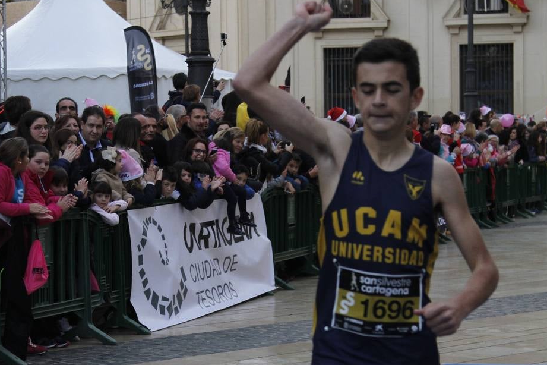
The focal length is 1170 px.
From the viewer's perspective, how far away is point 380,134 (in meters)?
3.73

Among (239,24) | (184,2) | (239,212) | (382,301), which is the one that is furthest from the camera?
(239,24)

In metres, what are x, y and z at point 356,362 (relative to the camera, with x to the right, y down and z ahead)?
(0.26, 0.56, 3.65)

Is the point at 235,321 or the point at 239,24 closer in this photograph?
the point at 235,321

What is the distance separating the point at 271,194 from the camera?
12.8m

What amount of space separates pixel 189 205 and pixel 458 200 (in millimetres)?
7038

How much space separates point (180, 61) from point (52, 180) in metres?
13.5

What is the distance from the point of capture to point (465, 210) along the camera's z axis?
3826 millimetres

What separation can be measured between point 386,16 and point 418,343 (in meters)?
35.1

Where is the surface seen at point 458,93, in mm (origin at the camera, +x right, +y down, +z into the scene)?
(5988, -2879, 37937)

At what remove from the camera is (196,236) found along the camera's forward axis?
1104 cm

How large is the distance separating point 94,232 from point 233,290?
8.62 feet

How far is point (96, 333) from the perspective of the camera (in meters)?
9.49

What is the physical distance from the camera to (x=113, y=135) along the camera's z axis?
10.6 metres

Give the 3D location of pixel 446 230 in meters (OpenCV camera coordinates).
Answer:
(2.73, 0.76, 18.47)

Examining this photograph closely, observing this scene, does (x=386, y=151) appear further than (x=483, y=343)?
No

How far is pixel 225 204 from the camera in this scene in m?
11.6

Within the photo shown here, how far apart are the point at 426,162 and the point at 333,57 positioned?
117 ft

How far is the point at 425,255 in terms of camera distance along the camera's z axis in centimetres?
374

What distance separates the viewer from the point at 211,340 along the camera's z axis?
382 inches

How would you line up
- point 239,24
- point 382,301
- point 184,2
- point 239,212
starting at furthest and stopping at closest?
point 239,24
point 184,2
point 239,212
point 382,301

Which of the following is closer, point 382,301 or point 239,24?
point 382,301

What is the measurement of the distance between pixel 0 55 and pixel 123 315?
693 cm
